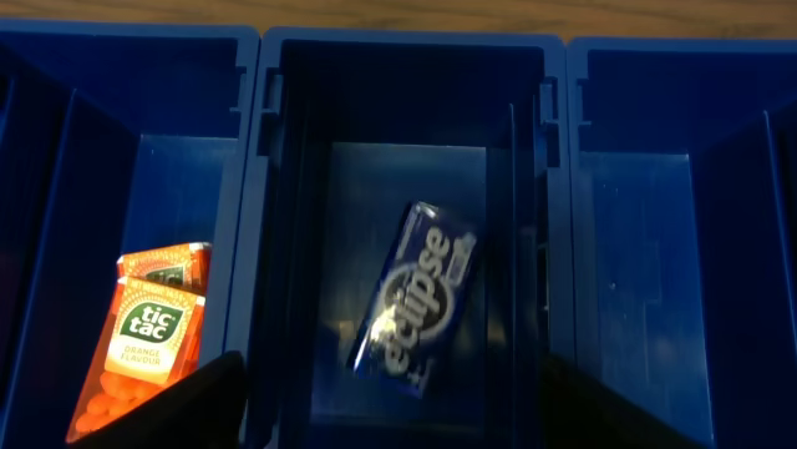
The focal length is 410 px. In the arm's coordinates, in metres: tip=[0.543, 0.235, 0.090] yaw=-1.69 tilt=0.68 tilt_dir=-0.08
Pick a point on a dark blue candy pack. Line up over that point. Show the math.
Dark blue candy pack: pixel (417, 299)
Spot straight below the gripper: (403, 334)
Gap right in the image ~ 0.006 m
Gap up in the image ~ 0.014 m
Image right, in the arm's axes = (cos(yaw), sin(yaw)) = (cos(-1.69), sin(-1.69)) = (-0.119, -0.993)
Image up, in the arm's axes = (-sin(yaw), cos(yaw)) = (0.993, -0.119)
Move = gap right * image right + gap up * image up = 0.006 * (-0.119, -0.993) + 0.014 * (0.993, -0.119) = (0.013, -0.008) m
New position = tip + move = (0.543, 0.235) + (0.013, -0.008) = (0.556, 0.227) m
Distance to move = sqrt(0.013**2 + (-0.008)**2) = 0.015 m
Already lined up (within 0.02 m)? 0.015 < 0.02, so yes
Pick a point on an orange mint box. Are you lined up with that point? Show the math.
Orange mint box: pixel (143, 337)
Spot straight below the gripper: (403, 334)
Gap right in the image ~ -0.096 m
Gap up in the image ~ -0.003 m
Image right, in the arm's axes = (cos(yaw), sin(yaw)) = (cos(-1.69), sin(-1.69)) = (-0.119, -0.993)
Image up, in the arm's axes = (-sin(yaw), cos(yaw)) = (0.993, -0.119)
Move = gap right * image right + gap up * image up = -0.096 * (-0.119, -0.993) + (-0.003) * (0.993, -0.119) = (0.008, 0.096) m
New position = tip + move = (0.543, 0.235) + (0.008, 0.096) = (0.551, 0.331) m
Distance to move = sqrt(0.008**2 + 0.096**2) = 0.096 m
Lined up (within 0.02 m)? 0.096 >= 0.02, so no
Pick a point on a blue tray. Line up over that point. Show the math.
Blue tray: pixel (405, 44)
Spot straight below the gripper: (403, 334)
Gap right in the image ~ 0.000 m
Gap up in the image ~ 0.095 m
Image right, in the arm's axes = (cos(yaw), sin(yaw)) = (cos(-1.69), sin(-1.69)) = (-0.119, -0.993)
Image up, in the arm's axes = (-sin(yaw), cos(yaw)) = (0.993, -0.119)
Move = gap right * image right + gap up * image up = 0.000 * (-0.119, -0.993) + 0.095 * (0.993, -0.119) = (0.094, -0.011) m
New position = tip + move = (0.543, 0.235) + (0.094, -0.011) = (0.637, 0.224) m
Distance to move = sqrt(0.094**2 + (-0.011)**2) = 0.095 m
Already lined up (within 0.02 m)? 0.095 >= 0.02, so no
